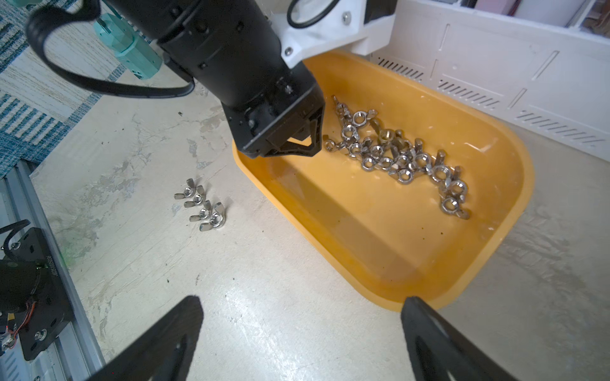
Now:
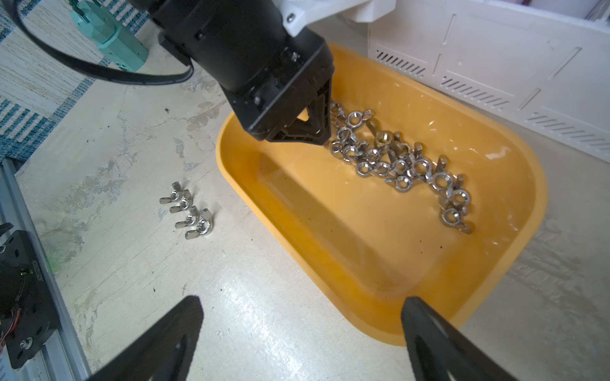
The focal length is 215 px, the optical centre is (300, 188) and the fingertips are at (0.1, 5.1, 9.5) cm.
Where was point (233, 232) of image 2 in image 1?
[244, 225]
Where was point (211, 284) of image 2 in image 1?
[223, 274]
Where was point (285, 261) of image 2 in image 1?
[295, 250]
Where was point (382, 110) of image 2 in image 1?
[384, 109]
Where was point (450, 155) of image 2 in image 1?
[448, 149]
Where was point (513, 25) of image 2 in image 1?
[499, 33]
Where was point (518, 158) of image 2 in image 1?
[509, 149]
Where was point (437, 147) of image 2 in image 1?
[435, 143]
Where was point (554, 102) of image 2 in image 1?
[539, 100]
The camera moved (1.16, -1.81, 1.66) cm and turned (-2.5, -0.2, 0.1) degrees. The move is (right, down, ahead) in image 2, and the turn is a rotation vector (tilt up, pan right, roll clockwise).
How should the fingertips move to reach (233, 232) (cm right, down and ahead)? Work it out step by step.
Same point in image 1: (244, 225)
Lens distortion: small
With the camera's turn undone = (244, 225) rotated by (2.5, 0.2, -0.1) degrees = (245, 215)
Parallax in y = 215 − 232 = -17 px
Pixels from centre = 215 − 188 = 27 px
Depth = (focal length × move down − pixels from centre × move ahead) / parallax = (215 × (-1.81) − 27 × 1.66) / (-17) = (-389.15 − 44.82) / (-17) = -433.97 / (-17) = 25.5 cm
Right of the camera ≈ -8.0 cm
Down from the camera ≈ 4.9 cm
Offset = (right, down, depth) − fingertips = (-8.0, 4.9, 25.5) − (0.1, 5.1, 9.5) = (-8.1, -0.2, 16.0) cm
Between the fingers? no
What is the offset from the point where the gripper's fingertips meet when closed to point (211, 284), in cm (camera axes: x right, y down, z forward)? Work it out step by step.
Same point in image 1: (223, 274)
Lens distortion: small
With the camera's turn undone = (223, 274) rotated by (2.5, 0.2, -0.1) degrees = (225, 263)
Parallax in y = 263 − 284 = -21 px
Pixels from centre = 263 − 188 = 75 px
Depth = (focal length × move down − pixels from centre × move ahead) / parallax = (215 × (-1.81) − 75 × 1.66) / (-21) = (-389.15 − 124.5) / (-21) = -513.65 / (-21) = 24.5 cm
Right of the camera ≈ -10.2 cm
Down from the camera ≈ 10.2 cm
Offset = (right, down, depth) − fingertips = (-10.2, 10.2, 24.5) − (0.1, 5.1, 9.5) = (-10.3, 5.1, 15.0) cm
Between the fingers? no
